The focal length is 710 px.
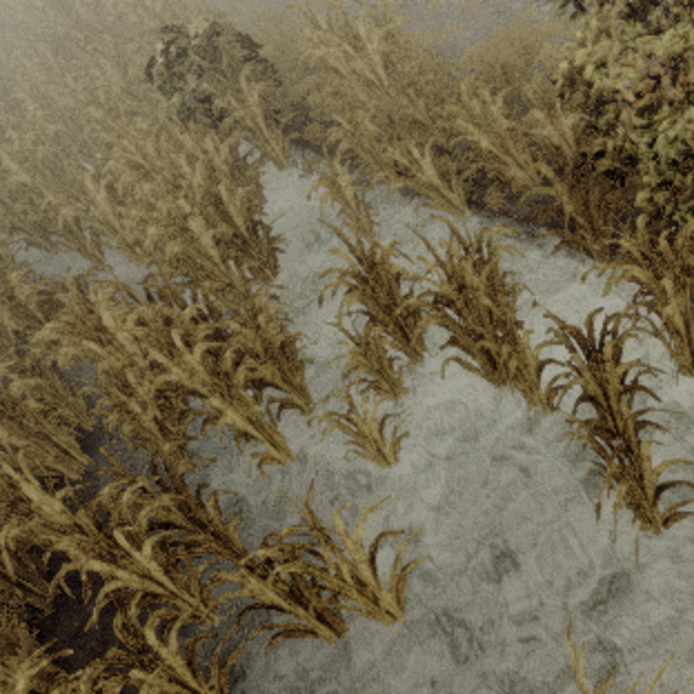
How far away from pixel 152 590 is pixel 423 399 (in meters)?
2.77

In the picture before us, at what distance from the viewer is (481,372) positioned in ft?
20.2

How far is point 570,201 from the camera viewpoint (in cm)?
581

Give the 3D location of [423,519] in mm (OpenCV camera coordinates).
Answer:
(675, 1411, 6049)

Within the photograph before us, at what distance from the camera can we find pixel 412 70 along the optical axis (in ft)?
29.8

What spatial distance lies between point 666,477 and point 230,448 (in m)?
4.30

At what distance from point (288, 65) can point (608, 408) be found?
8.76m

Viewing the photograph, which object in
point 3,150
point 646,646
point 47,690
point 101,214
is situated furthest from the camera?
point 3,150

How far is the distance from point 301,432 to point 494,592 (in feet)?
8.75

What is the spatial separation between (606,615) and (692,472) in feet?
4.05

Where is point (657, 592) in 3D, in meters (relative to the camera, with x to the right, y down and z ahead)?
(2.15, 1.67, 4.82)

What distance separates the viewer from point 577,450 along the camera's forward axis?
5748 mm

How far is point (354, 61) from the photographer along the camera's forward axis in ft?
28.9

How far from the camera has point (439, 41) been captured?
1066cm

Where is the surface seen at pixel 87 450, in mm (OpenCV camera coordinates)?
(-2880, 1124, 8666)

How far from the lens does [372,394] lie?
7198 millimetres

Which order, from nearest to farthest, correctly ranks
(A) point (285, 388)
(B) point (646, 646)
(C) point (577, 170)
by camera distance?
(B) point (646, 646) < (C) point (577, 170) < (A) point (285, 388)

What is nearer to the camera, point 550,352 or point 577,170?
point 577,170

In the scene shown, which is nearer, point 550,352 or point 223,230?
point 550,352

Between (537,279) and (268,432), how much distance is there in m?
3.05

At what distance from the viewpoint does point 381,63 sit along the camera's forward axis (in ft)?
28.7

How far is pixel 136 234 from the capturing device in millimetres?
9424

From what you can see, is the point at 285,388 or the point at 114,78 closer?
the point at 285,388
